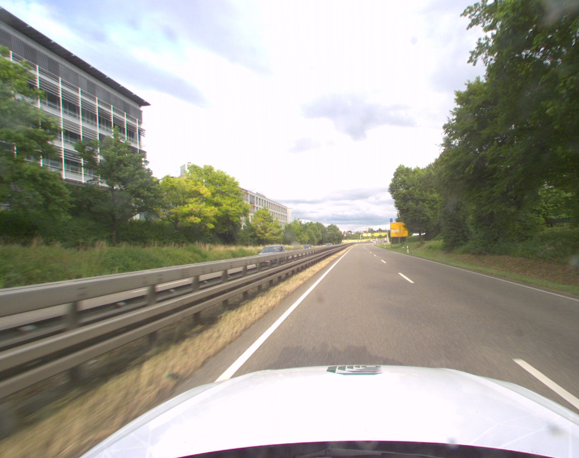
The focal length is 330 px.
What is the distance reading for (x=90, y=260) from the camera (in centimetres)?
2293

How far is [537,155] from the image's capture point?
16.3m

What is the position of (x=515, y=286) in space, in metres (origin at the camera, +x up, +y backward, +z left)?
(-1.84, -9.49, -7.31)

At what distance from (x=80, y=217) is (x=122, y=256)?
12.5 meters

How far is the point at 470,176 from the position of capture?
21.3 meters

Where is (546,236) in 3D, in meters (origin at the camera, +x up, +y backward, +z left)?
(-0.45, -17.81, -15.81)

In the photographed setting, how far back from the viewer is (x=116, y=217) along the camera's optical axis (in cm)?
3423

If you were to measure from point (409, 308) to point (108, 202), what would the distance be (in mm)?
31582

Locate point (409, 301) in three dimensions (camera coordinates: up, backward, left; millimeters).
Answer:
(-1807, -7910, -3075)

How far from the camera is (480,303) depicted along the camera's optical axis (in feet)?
23.6

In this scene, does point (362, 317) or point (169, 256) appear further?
point (169, 256)

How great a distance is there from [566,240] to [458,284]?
8.51 metres

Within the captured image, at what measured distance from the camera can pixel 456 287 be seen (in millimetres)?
9770

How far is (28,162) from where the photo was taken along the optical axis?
22901mm

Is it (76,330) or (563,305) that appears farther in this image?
(563,305)

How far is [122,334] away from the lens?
403 centimetres

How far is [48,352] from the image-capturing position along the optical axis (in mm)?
3090

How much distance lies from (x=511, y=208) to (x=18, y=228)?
36.4 metres

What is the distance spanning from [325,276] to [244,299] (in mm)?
6443

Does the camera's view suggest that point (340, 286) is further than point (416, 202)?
No

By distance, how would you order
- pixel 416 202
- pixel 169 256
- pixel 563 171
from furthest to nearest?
1. pixel 416 202
2. pixel 169 256
3. pixel 563 171

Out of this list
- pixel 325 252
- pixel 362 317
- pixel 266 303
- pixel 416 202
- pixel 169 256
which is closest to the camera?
pixel 362 317

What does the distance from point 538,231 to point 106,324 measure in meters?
24.9
